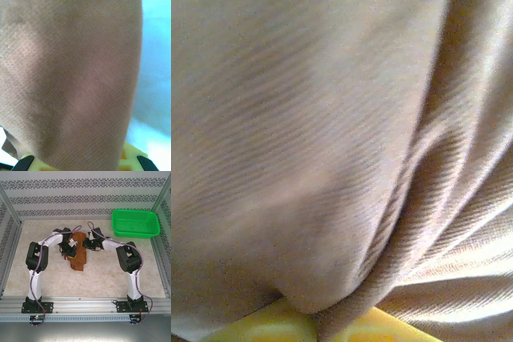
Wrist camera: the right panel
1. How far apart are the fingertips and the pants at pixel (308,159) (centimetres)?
Approx. 5.1 cm.
